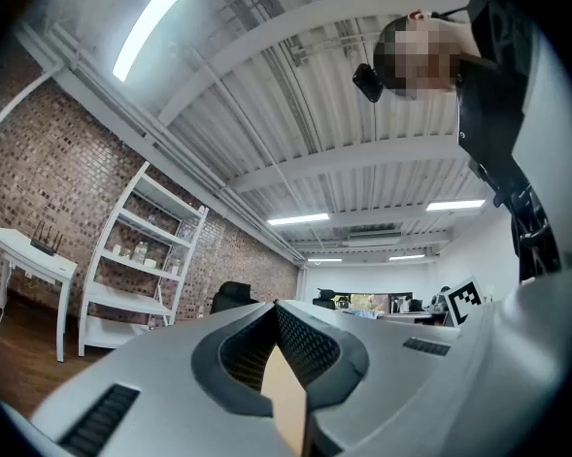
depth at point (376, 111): 3.7 ft
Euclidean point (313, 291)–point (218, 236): 12.0 ft
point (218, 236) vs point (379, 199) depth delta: 1.9 ft
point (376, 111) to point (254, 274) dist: 13.5 ft
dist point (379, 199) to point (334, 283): 11.0 ft
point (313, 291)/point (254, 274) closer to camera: point (254, 274)
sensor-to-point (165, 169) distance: 5.2 ft
